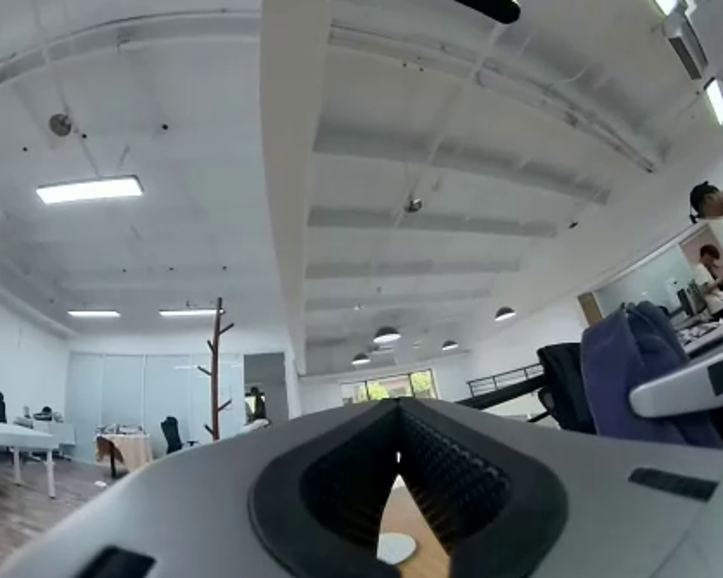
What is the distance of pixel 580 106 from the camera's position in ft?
6.29

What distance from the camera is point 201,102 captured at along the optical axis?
1.93 meters

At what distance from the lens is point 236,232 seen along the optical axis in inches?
144.26

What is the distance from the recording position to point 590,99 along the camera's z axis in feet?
5.97

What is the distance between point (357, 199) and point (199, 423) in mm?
4773

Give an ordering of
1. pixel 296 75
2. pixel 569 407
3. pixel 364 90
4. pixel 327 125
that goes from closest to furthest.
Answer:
1. pixel 296 75
2. pixel 569 407
3. pixel 364 90
4. pixel 327 125

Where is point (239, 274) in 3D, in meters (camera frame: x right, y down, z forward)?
(-2.209, -0.250, 4.620)

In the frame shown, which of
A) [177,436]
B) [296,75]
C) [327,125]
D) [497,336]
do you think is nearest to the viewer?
[296,75]

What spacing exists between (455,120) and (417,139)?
469 mm

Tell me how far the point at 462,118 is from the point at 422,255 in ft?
9.07

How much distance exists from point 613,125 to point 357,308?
18.392 ft

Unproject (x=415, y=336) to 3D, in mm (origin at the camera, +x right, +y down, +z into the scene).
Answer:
(1460, 1309, 6977)

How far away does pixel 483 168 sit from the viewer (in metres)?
2.98

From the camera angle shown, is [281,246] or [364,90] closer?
[281,246]

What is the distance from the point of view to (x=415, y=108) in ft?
7.38

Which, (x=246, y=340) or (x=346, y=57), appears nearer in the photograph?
(x=346, y=57)

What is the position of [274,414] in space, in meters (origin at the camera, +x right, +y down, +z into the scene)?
(-1.674, 2.349, 4.680)

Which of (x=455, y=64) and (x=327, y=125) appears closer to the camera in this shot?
(x=455, y=64)

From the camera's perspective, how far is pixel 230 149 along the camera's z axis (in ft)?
8.10

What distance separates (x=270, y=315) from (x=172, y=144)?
12.859 feet

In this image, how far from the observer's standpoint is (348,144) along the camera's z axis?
8.408 feet

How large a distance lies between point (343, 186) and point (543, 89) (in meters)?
2.55

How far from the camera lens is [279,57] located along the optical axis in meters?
0.71
